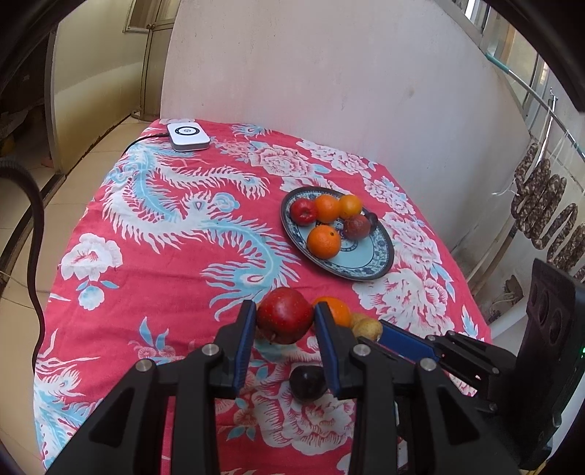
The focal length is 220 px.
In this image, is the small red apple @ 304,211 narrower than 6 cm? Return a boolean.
true
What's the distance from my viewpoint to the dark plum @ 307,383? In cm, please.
Depth: 12.4 cm.
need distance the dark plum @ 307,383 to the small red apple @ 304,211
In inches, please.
Close to 6.5 in.
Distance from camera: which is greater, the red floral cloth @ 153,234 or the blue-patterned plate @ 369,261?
Farther: the blue-patterned plate
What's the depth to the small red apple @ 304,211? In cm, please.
23.2 cm.
